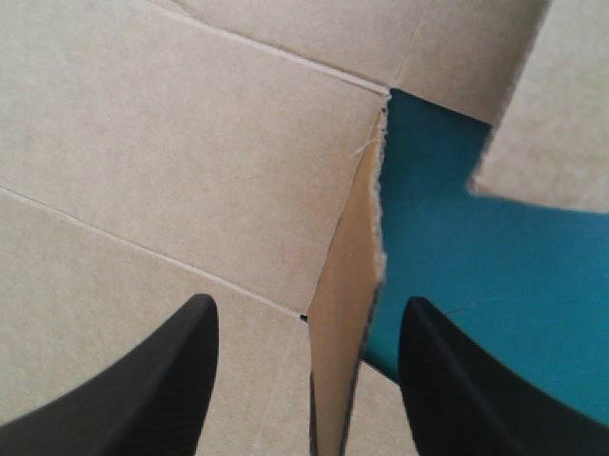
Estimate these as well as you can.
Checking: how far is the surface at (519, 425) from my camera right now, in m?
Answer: Looks like 0.068 m.
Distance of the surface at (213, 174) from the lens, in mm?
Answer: I'd estimate 187 mm.
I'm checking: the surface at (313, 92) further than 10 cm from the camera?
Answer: yes
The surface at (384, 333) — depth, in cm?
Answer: 19.5 cm.
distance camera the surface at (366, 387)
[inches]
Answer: Close to 8.1 in.
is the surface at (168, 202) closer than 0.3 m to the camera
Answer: yes
